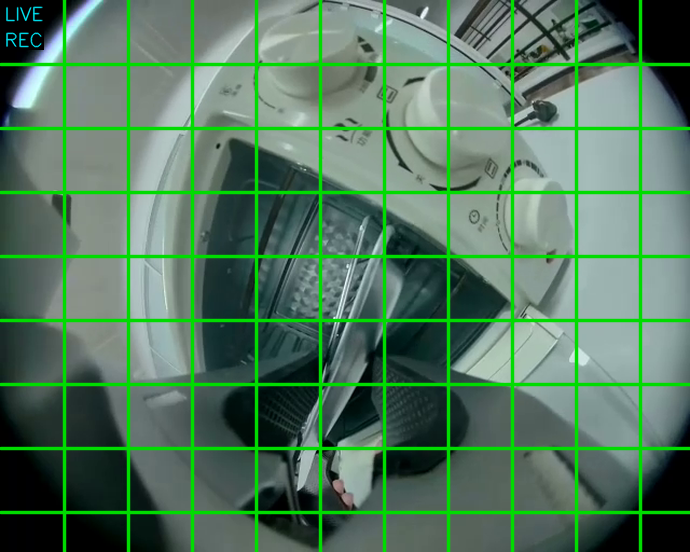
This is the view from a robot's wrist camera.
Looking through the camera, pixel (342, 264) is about 32.1 centimeters away.
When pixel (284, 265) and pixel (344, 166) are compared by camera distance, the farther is pixel (284, 265).
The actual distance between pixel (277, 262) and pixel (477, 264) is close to 29.4 centimeters.
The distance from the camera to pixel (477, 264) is 6.9 centimeters.
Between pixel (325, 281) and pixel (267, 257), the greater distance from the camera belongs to pixel (325, 281).
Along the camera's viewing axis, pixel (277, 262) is 28.7 centimeters out.
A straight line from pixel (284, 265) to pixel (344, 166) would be 27.1 centimeters long.
